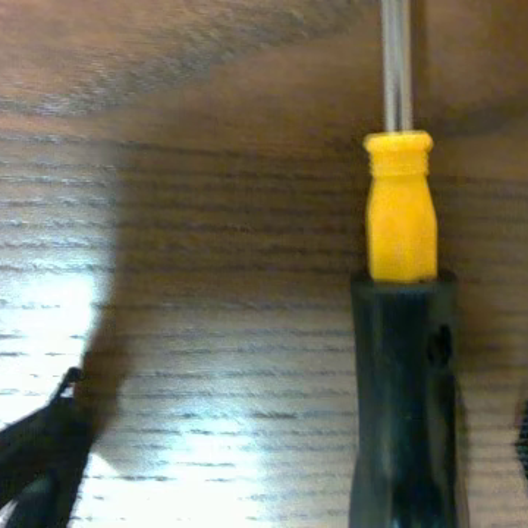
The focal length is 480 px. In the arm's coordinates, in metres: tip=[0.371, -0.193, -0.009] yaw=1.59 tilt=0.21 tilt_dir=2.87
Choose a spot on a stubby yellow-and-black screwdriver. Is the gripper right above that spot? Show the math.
Stubby yellow-and-black screwdriver: pixel (402, 497)
Spot straight below the gripper: (297, 429)
Offset right in the image ≈ 0.017 m
Offset up in the image ≈ -0.001 m
Image right, in the arm's axes = (cos(yaw), sin(yaw)) = (cos(1.59), sin(1.59)) = (-0.019, 1.000)
Image up, in the arm's axes = (-sin(yaw), cos(yaw)) = (-1.000, -0.019)
Move = offset right · image right + offset up · image up = 0.017 · (-0.019, 1.000) + (-0.001) · (-1.000, -0.019) = (0.001, 0.017) m
New position = tip + move = (0.371, -0.193) + (0.001, 0.017) = (0.372, -0.176) m
Length of the move = √(0.001² + 0.017²) = 0.017 m
Lined up (within 0.02 m)? 0.017 < 0.02, so yes
